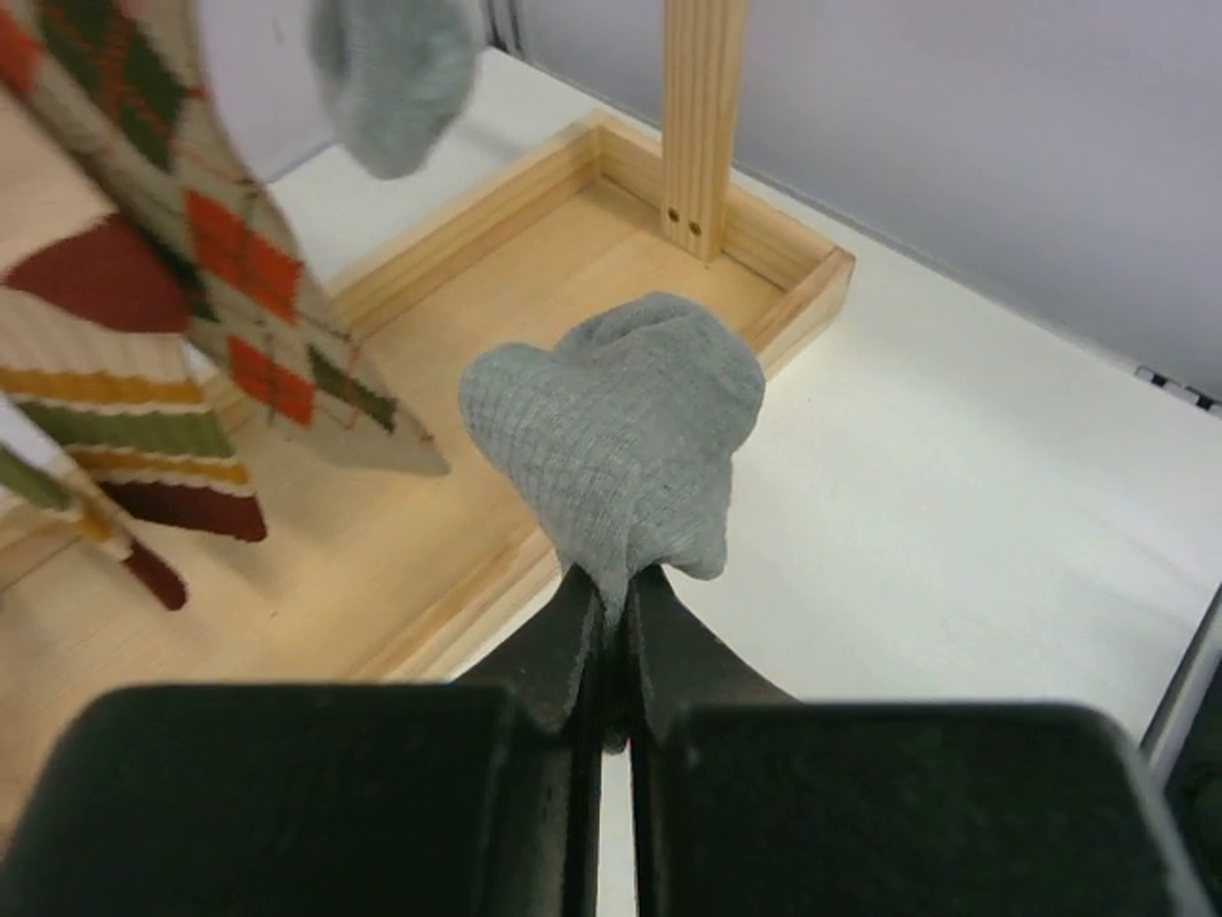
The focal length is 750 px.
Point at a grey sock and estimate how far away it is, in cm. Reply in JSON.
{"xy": [617, 428], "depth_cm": 12.9}
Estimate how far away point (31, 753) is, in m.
0.379
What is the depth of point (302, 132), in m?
0.637
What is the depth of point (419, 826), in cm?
3.1
